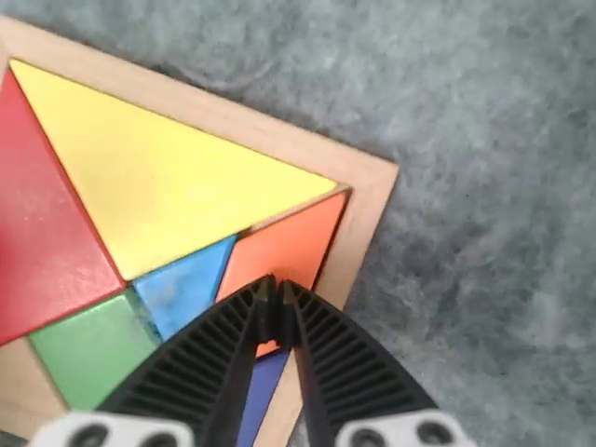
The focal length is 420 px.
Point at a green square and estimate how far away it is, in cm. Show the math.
Location: (88, 350)
Edges: (51, 376), (150, 323)
Apparent size = √((150 - 51)² + (376 - 323)²) = 112 px
True size ≈ 3.6 cm
Depth = focal length · true size / apparent size = 420 · 3.6 / 112 = 13.5 cm
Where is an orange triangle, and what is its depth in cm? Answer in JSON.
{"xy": [288, 243], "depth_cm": 12.2}
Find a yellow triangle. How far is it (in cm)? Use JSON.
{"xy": [177, 177], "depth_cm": 11.9}
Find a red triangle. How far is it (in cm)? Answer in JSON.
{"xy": [47, 252], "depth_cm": 12.3}
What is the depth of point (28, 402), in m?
0.132
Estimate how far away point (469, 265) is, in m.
0.130
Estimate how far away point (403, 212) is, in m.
0.128
